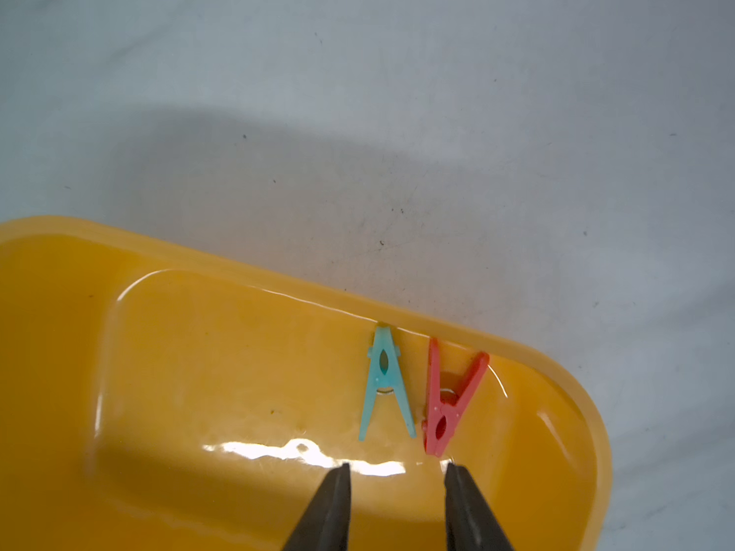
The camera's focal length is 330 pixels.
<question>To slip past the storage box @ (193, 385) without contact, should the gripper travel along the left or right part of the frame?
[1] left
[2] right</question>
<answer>2</answer>
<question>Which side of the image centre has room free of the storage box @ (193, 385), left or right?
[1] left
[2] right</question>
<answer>2</answer>
